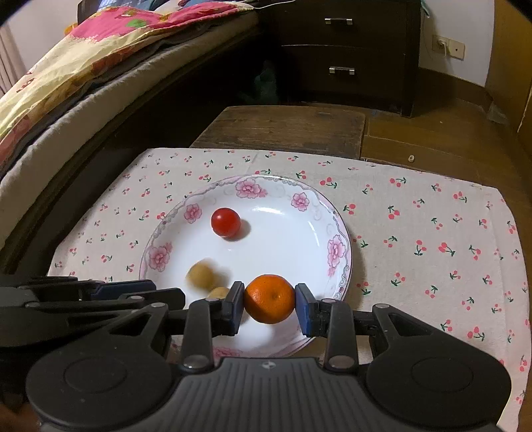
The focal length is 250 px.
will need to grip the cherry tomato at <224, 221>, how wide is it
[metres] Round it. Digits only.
0.03
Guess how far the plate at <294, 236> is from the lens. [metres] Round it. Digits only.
0.23
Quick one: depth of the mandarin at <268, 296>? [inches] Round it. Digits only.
5
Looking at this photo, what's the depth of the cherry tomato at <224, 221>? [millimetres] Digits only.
232
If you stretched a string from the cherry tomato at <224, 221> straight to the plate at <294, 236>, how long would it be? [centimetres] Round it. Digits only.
7
